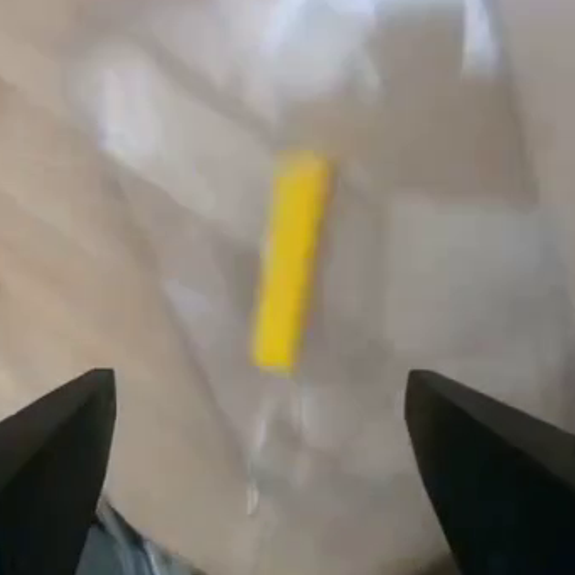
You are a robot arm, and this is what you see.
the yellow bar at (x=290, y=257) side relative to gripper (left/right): right
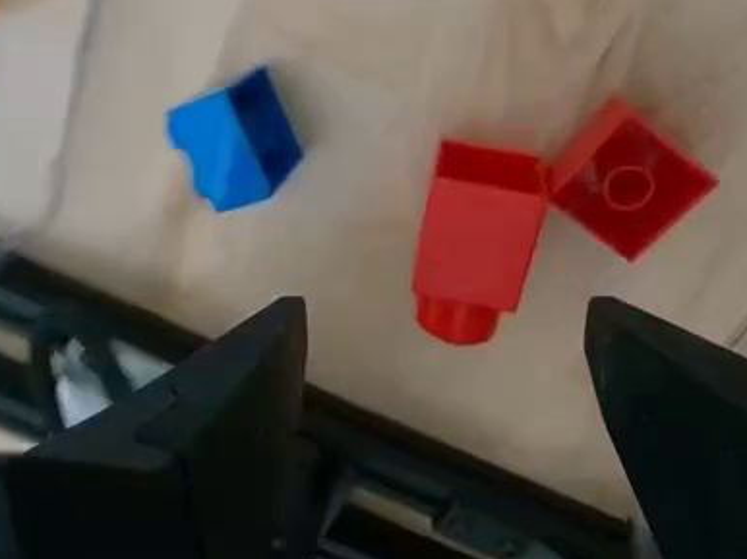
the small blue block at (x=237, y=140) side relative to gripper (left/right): left
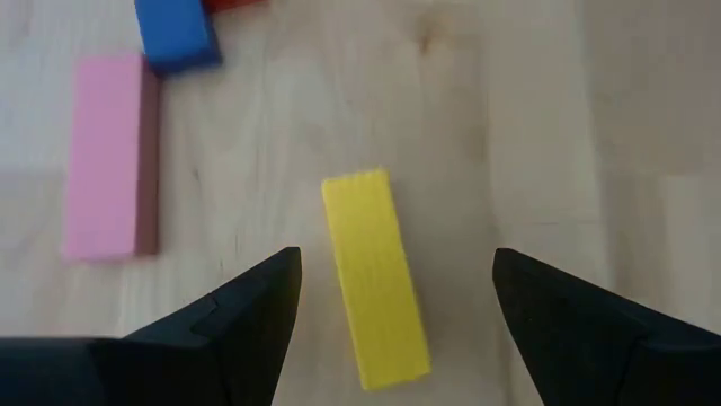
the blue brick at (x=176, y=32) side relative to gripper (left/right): left
